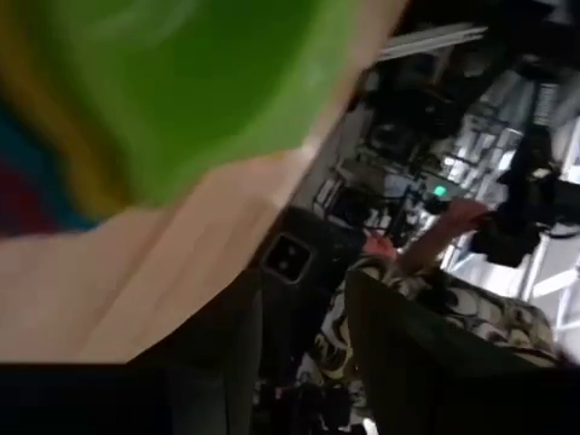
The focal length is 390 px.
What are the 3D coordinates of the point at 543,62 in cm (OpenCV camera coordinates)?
(34.5, -21.2, 54.5)

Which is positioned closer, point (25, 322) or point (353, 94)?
point (25, 322)

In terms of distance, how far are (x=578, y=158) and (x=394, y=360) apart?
535.0cm

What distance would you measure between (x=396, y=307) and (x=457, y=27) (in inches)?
23.00

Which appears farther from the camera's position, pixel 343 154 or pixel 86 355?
pixel 343 154

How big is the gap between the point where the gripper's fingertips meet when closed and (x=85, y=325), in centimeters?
12.4

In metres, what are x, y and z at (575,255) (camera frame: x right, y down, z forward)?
(2.627, 0.351, 3.675)

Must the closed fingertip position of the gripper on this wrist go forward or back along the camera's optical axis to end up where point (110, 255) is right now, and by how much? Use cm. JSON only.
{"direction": "forward", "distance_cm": 5.9}

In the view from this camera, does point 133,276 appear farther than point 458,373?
Yes

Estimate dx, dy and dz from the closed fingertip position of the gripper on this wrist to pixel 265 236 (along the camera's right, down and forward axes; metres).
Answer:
(-0.032, 0.000, 0.302)

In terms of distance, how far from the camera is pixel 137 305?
0.701ft

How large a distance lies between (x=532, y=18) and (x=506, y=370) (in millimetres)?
620

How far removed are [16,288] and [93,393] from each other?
11.9cm

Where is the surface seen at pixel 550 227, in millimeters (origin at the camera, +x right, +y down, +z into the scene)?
(450, 18, 690)

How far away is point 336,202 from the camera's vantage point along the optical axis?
5231mm

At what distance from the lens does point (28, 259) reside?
0.127 metres

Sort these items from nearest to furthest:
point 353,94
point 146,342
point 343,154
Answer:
point 146,342, point 353,94, point 343,154

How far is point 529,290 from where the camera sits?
3.901 metres

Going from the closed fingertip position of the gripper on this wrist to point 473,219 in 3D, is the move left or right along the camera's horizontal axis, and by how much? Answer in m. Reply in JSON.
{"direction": "right", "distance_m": 0.320}

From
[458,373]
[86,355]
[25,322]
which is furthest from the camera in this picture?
[86,355]

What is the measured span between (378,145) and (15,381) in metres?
5.440

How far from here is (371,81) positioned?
2.337 feet

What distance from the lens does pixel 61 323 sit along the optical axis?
0.158m

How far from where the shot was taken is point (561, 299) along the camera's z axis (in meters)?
3.615

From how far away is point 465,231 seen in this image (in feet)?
2.312

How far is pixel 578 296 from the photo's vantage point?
3.512 meters

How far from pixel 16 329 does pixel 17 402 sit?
128mm
